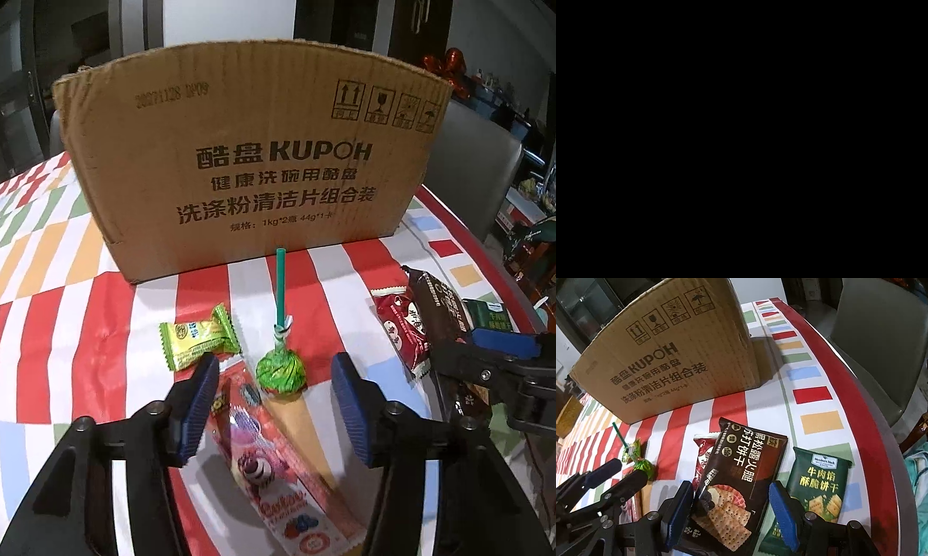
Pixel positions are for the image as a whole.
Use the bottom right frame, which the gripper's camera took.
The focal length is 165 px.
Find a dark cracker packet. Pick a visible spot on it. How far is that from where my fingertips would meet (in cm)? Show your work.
Where the fingertips would meet: at (732, 485), depth ≈ 12.9 cm
Dark cracker packet: at (742, 482), depth ≈ 11.6 cm
Ahead = object depth - fingertip depth = 11.6 - 12.9 = -1.3 cm
Right of the fingertips ≈ 0.7 cm
Down from the fingertips ≈ -0.5 cm
Total distance = √(ahead² + right² + down²) = √((-1.3)² + 0.7² + (-0.5)²) = 1.6 cm
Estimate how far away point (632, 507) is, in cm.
15.2
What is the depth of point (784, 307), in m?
0.308
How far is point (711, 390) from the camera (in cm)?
18.7
